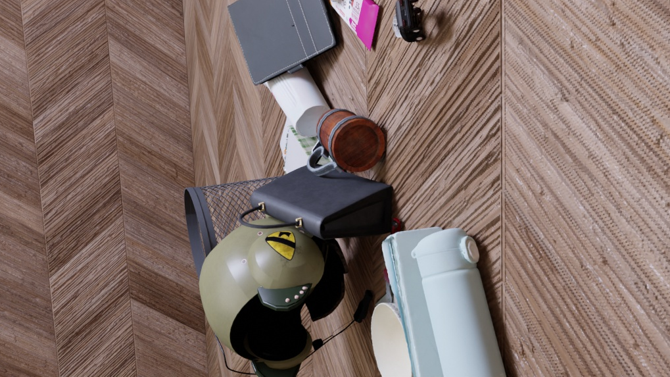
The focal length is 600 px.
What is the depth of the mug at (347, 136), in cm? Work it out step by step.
Edge pixels: (317, 137), (386, 137)
True size ≈ 10.5 cm
Apparent size = 386 - 317 = 69 px
Distance from the camera = focal length × true size / apparent size = 600 × 10.5 / 69 = 91.3 cm
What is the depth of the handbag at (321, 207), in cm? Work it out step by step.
Edge pixels: (251, 194), (392, 214)
True size ≈ 20.8 cm
Apparent size = √((392 - 251)² + (214 - 194)²) = 142 px
Distance from the camera = focal length × true size / apparent size = 600 × 20.8 / 142 = 87.9 cm
